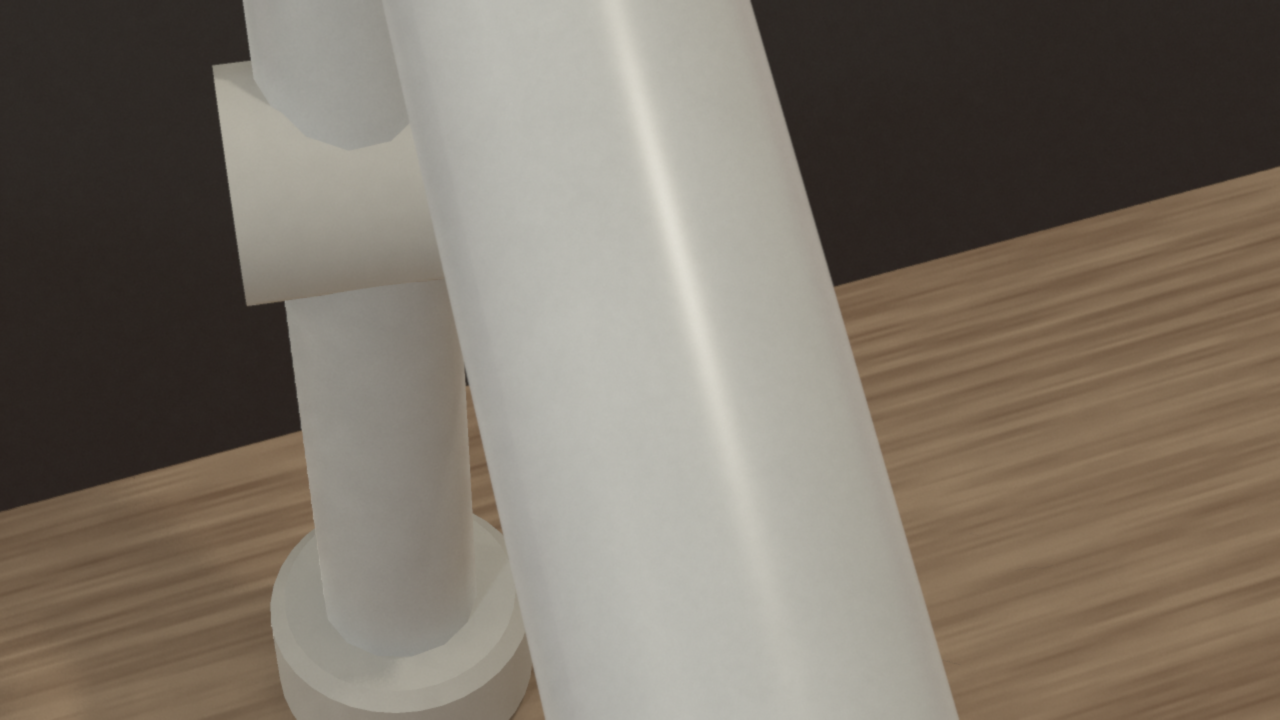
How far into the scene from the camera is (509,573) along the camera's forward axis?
706 mm

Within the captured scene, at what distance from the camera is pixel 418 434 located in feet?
2.040

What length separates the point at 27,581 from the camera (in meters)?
0.744

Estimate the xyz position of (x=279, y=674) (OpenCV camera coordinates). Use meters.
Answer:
(-0.096, 0.084, 0.718)

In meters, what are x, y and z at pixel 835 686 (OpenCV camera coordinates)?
(0.018, 0.030, 0.249)

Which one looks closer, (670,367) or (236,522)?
(670,367)

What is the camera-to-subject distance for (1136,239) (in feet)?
2.731

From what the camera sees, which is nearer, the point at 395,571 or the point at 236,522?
the point at 395,571

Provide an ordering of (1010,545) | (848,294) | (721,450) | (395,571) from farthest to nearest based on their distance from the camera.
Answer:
(848,294)
(1010,545)
(395,571)
(721,450)

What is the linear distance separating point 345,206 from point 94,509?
23.8cm

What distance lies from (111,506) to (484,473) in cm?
10.6

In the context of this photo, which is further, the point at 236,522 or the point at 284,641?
the point at 236,522

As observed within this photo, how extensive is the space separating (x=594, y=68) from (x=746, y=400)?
0.129 ft

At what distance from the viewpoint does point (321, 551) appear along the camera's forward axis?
0.670 m

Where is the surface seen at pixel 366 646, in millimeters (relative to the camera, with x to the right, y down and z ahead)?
(-70, 73, 688)

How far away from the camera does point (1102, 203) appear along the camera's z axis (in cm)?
142.1

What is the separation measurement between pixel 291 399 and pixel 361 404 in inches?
27.75

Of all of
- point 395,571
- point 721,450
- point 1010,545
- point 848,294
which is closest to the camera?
point 721,450

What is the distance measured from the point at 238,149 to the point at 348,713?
191 millimetres

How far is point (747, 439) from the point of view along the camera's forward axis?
0.258 meters

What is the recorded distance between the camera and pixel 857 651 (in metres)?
0.252

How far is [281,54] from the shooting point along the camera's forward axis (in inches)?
21.42
